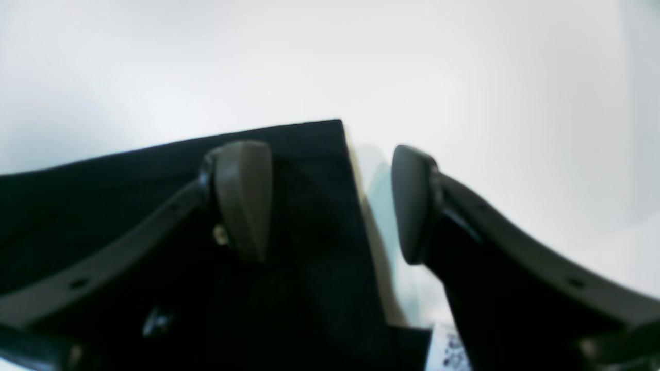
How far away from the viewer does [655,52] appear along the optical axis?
13.4 cm
